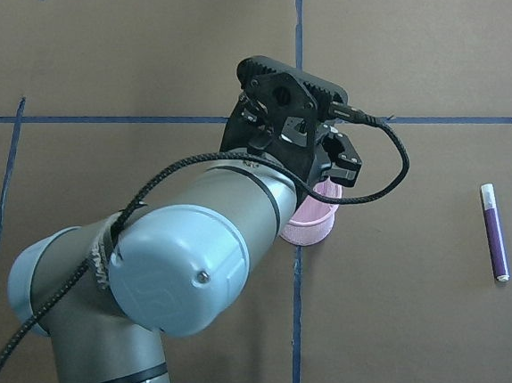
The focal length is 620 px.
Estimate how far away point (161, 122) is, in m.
0.895
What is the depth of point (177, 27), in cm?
95.0
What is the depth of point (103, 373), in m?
0.422
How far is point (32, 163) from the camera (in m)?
0.868
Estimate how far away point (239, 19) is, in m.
0.958
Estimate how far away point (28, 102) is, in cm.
89.8
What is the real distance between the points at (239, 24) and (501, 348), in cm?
59.8
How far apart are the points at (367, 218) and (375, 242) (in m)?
0.036
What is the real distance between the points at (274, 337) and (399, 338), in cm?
15.8
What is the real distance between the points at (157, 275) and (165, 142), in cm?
54.2
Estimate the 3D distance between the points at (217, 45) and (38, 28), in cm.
27.2
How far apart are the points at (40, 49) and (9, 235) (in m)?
0.292
